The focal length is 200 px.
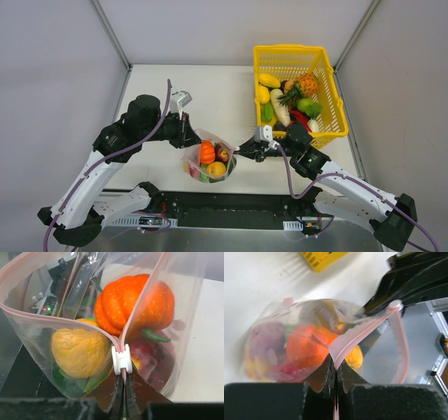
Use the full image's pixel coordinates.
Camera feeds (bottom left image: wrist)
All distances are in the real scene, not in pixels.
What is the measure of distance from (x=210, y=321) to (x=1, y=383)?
1.798 feet

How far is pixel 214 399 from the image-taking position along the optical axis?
0.407 m

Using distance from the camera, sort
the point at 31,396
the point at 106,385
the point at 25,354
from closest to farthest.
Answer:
the point at 106,385
the point at 31,396
the point at 25,354

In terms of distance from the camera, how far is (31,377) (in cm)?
40.6

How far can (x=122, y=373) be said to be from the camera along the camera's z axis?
112 mm

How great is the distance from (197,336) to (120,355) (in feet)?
1.526

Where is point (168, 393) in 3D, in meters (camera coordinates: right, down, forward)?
(0.118, 0.121, 0.405)

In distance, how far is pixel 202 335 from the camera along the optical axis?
1.736ft

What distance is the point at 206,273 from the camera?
0.772 metres

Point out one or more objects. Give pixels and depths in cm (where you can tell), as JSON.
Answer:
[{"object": "pumpkin", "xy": [134, 304]}, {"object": "white slider", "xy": [122, 360], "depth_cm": 11.7}]

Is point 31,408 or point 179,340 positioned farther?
point 179,340

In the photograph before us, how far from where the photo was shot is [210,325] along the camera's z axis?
1.828 feet

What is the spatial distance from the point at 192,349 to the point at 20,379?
402 mm

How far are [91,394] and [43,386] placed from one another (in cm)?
34.6

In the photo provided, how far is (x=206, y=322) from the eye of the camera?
563 mm

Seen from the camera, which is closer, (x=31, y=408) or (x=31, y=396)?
(x=31, y=408)

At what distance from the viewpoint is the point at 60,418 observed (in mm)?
30

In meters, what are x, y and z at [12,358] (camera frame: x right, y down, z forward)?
(-0.213, 0.047, 0.436)
